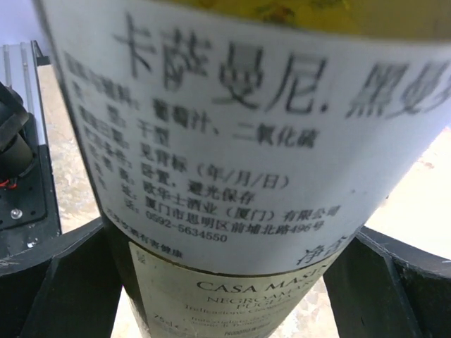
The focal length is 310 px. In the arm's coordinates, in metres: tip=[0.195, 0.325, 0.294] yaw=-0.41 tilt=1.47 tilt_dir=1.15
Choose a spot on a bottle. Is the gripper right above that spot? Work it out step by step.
Bottle: at (260, 108)
Going straight down, the gripper lands at: (203, 333)
Error right in the picture ≈ -0.003 m
Error up in the picture ≈ -0.036 m (measured in the arm's xy plane; from this camera angle, the point appears above the landing spot)
Picture right, in the arm's axes = (cos(yaw), sin(yaw)) = (cos(-0.41), sin(-0.41)) = (0.917, -0.399)
Picture up, in the arm's axes = (-sin(yaw), cos(yaw)) = (0.399, 0.917)
Move = error right × picture right + error up × picture up = -0.003 × (0.917, -0.399) + (-0.036) × (0.399, 0.917) = (-0.017, -0.032) m
New position = tip + move = (0.195, 0.325) + (-0.017, -0.032) = (0.178, 0.293) m
Distance to move = √((-0.017)² + (-0.032)²) = 0.036 m
Lined up (within 0.02 m)? 0.036 ≥ 0.02, so no
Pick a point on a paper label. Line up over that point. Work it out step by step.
Paper label: at (201, 305)
Going straight down, the gripper lands at: (203, 333)
Error right in the picture ≈ -0.009 m
Error up in the picture ≈ -0.047 m (measured in the arm's xy plane; from this camera angle, the point appears above the landing spot)
Picture right, in the arm's axes = (cos(yaw), sin(yaw)) = (cos(-0.41), sin(-0.41)) = (0.917, -0.399)
Picture up, in the arm's axes = (-sin(yaw), cos(yaw)) = (0.399, 0.917)
Move = error right × picture right + error up × picture up = -0.009 × (0.917, -0.399) + (-0.047) × (0.399, 0.917) = (-0.027, -0.040) m
New position = tip + move = (0.195, 0.325) + (-0.027, -0.040) = (0.168, 0.285) m
Distance to move = √((-0.027)² + (-0.040)²) = 0.048 m
Lined up to begin with (within 0.02 m)? 0.048 ≥ 0.02, so no
